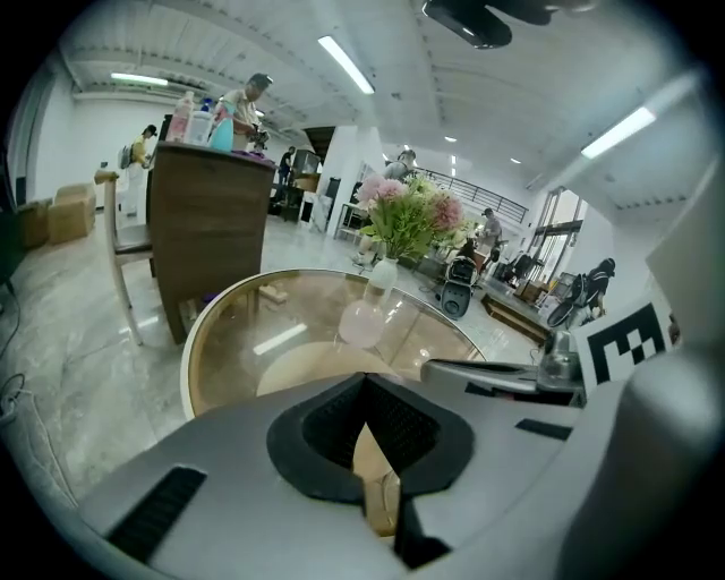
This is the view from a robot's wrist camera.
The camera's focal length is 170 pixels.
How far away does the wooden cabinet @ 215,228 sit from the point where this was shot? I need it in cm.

Roughly 49 cm.

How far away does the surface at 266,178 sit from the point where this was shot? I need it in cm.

Roughly 57 cm.

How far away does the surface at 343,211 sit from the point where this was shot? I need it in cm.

Roughly 326 cm.

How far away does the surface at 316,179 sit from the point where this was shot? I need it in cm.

Roughly 358 cm.

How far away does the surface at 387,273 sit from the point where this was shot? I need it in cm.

Roughly 38 cm.

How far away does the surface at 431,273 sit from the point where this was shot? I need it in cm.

Roughly 304 cm.

